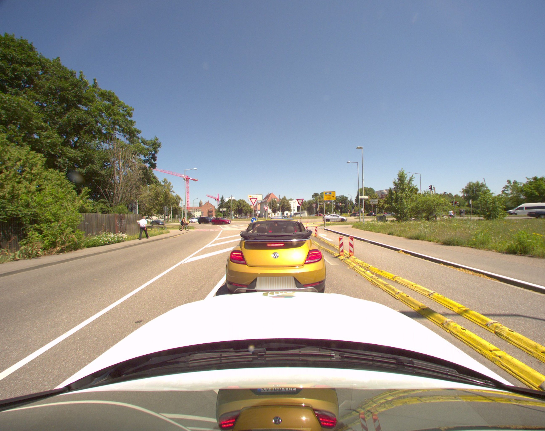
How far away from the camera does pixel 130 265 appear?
7.07 m

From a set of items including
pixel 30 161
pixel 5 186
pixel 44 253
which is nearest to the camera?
pixel 44 253

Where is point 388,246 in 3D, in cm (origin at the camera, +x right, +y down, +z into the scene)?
(504, 144, 917)

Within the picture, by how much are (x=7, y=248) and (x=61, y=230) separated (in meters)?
1.90

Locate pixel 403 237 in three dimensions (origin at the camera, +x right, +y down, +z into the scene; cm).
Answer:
(719, 128, 1157)

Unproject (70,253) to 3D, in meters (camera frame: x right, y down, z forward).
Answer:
(-9.95, 1.88, 9.87)

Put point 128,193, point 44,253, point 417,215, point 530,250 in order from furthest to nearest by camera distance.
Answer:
1. point 417,215
2. point 128,193
3. point 44,253
4. point 530,250

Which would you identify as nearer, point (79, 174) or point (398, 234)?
point (398, 234)

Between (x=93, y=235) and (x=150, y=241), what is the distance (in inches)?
124

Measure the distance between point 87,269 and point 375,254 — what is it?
996 centimetres

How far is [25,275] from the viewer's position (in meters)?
6.27

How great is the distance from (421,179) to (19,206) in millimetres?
56676

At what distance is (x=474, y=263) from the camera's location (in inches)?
222

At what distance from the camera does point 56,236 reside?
9960mm

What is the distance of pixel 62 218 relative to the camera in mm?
10590

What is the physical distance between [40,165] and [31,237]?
15.7 ft

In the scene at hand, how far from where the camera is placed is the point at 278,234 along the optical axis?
3.83 meters

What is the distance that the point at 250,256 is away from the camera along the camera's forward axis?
3464 mm

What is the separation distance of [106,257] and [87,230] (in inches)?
233

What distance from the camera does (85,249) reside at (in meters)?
11.4

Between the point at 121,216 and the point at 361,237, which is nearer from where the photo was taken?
the point at 361,237

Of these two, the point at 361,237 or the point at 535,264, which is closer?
the point at 535,264

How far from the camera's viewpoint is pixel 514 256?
6.03 metres
